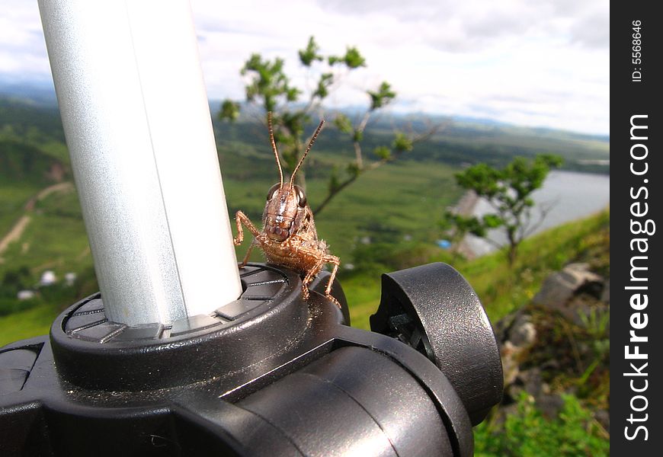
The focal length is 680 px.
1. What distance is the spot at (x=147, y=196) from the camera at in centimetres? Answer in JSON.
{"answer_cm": 8.1}
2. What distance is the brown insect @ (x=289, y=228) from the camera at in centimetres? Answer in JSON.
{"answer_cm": 10.5}
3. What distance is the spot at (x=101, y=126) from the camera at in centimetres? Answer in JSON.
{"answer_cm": 7.9}
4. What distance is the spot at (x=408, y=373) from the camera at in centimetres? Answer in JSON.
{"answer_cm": 8.2}
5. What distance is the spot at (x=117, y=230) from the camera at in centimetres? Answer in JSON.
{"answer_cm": 8.1}
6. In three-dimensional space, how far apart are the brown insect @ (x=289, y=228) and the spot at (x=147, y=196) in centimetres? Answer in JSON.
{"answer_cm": 2.9}
